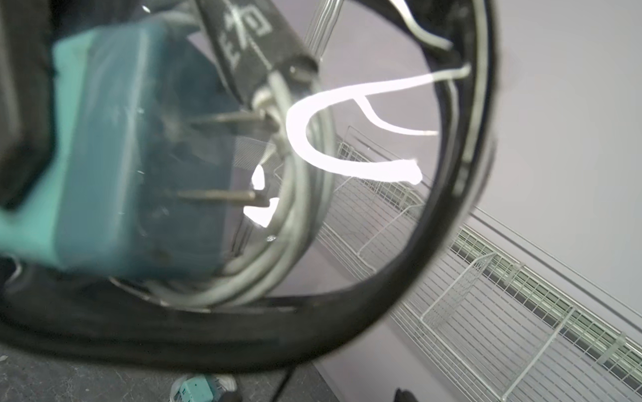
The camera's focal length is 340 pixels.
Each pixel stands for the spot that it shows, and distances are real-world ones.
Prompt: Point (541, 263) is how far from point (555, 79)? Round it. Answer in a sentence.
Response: That's roughly 22cm.

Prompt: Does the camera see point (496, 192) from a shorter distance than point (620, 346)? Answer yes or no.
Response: no

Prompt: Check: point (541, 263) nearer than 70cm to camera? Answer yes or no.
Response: yes

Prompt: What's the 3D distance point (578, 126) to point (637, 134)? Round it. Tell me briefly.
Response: Roughly 6cm.

